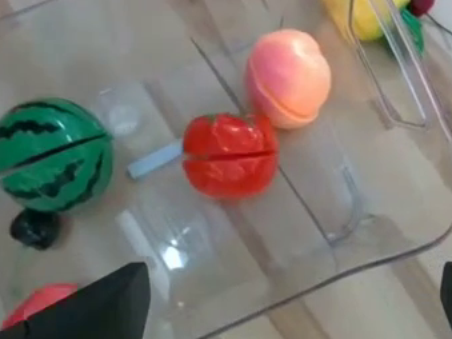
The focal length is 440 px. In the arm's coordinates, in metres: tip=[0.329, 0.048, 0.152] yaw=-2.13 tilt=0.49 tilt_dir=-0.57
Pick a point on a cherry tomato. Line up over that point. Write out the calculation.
Cherry tomato: at (230, 142)
Spot straight below the gripper: (282, 269)
Error right in the picture ~ -0.030 m
Error up in the picture ~ 0.067 m
Picture right, in the arm's axes = (cos(yaw), sin(yaw)) = (cos(-2.13), sin(-2.13)) = (-0.531, -0.848)
Picture up, in the arm's axes = (-sin(yaw), cos(yaw)) = (0.848, -0.531)
Move = error right * picture right + error up * picture up = -0.030 * (-0.531, -0.848) + 0.067 * (0.848, -0.531) = (0.073, -0.010) m
Goal = tip + move = (0.329, 0.048) + (0.073, -0.010) = (0.402, 0.038) m
Length of the move = sqrt(0.073**2 + (-0.010)**2) = 0.074 m
Lined up before the move (within 0.02 m)? 0.074 >= 0.02, so no
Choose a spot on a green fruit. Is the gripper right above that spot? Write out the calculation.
Green fruit: at (51, 140)
Spot straight below the gripper: (282, 269)
Error right in the picture ~ -0.117 m
Error up in the picture ~ 0.063 m
Picture right, in the arm's axes = (cos(yaw), sin(yaw)) = (cos(-2.13), sin(-2.13)) = (-0.531, -0.848)
Picture up, in the arm's axes = (-sin(yaw), cos(yaw)) = (0.848, -0.531)
Move = error right * picture right + error up * picture up = -0.117 * (-0.531, -0.848) + 0.063 * (0.848, -0.531) = (0.116, 0.066) m
Goal = tip + move = (0.329, 0.048) + (0.116, 0.066) = (0.445, 0.114) m
Length of the move = sqrt(0.116**2 + 0.066**2) = 0.133 m
Lined up (within 0.02 m)? 0.133 >= 0.02, so no
